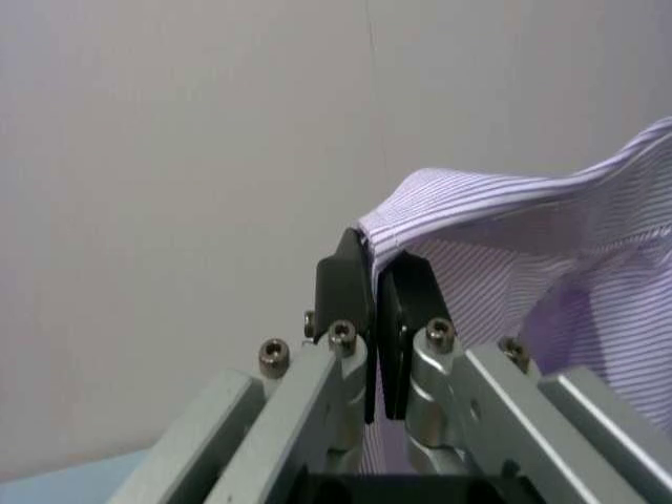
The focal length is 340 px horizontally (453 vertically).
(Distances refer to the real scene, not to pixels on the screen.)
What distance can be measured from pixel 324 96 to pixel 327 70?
1.12 inches

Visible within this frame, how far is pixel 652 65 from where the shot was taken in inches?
21.55

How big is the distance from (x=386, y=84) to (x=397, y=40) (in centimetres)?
5.2

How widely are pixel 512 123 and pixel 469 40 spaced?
0.405 feet

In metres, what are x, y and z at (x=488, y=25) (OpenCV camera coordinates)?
(0.246, -0.270, 0.532)

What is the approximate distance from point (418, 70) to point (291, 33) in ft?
0.667

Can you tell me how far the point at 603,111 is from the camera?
557 mm

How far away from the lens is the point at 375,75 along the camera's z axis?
1.760 feet

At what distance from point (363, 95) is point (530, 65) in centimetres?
27.2

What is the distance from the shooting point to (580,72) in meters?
0.546

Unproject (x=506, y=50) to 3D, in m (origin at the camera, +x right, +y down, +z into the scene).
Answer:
(0.277, -0.243, 0.539)

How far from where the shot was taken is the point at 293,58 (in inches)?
20.33

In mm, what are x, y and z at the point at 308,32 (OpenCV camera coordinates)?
(-37, -253, 515)

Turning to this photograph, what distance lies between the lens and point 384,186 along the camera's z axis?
558mm

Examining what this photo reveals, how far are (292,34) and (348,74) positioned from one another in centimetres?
9.5

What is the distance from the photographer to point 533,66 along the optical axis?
543mm

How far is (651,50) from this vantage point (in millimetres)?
545

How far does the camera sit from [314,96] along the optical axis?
0.526 m
